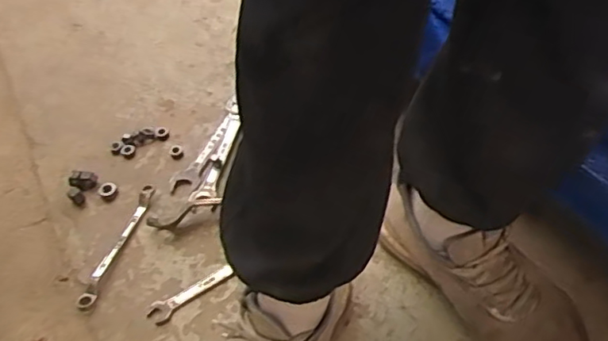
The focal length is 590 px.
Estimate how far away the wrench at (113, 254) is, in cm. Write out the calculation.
Edges: (151, 185), (80, 310)
True size across the view ≈ 19.0 cm
Size in the image = √((151 - 80)² + (310 - 185)²) = 144 px
Depth = focal length × true size / size in the image = 590 × 19.0 / 144 = 77.8 cm
